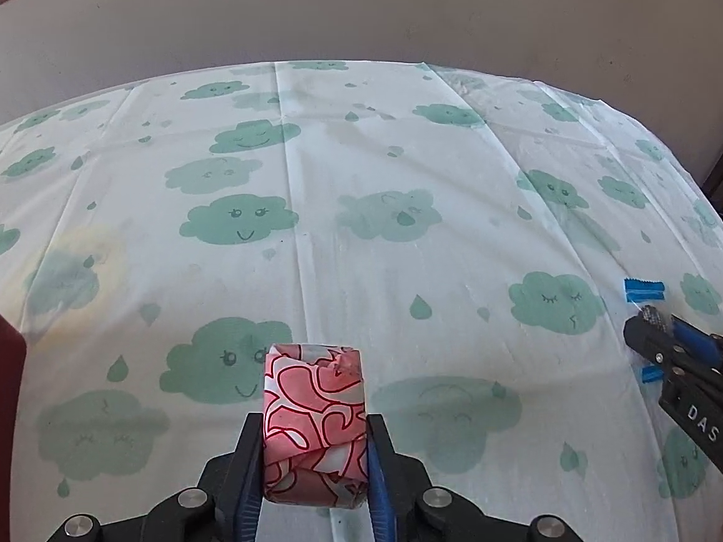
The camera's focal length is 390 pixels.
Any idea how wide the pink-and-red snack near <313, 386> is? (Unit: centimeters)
Somewhere near 2.7 cm.
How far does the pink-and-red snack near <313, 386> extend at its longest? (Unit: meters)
About 0.046 m.
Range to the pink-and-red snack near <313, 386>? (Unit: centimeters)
Maybe 10.6 cm.
